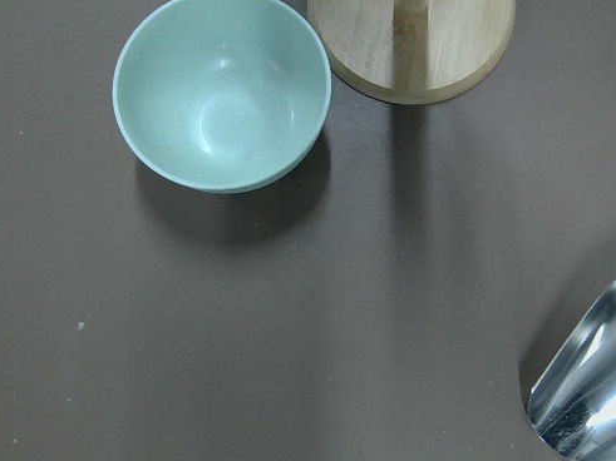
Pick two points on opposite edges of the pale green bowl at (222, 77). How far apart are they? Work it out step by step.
Actual size ~ 13.3 cm
Edge pixels: (113, 90), (330, 90)
Apparent size = 330 - 113 = 217 px
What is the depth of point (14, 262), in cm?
39.5
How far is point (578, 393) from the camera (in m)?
0.363
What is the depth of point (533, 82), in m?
0.418
